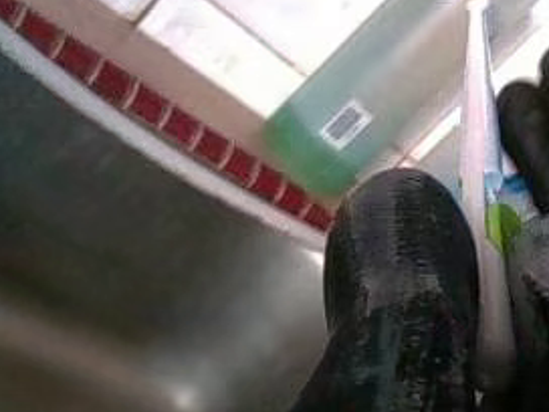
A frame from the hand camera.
camera depth of point (140, 126): 0.388 m.
point (29, 314) distance from point (473, 277): 0.390 m.
point (29, 314) depth from viewpoint: 0.443 m.
front-most of point (402, 75), point (336, 253): Point (336, 253).
camera-to-point (473, 277) distance: 0.083 m.
depth at point (402, 396): 0.063 m.
range to point (7, 394): 0.428 m.
dist point (7, 394) to point (402, 396): 0.398 m.
